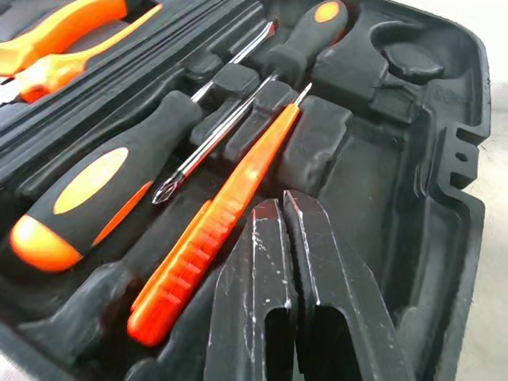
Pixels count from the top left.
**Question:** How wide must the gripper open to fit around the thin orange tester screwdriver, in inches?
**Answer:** 0.5 inches

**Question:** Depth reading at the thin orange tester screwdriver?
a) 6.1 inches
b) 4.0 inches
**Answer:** b)

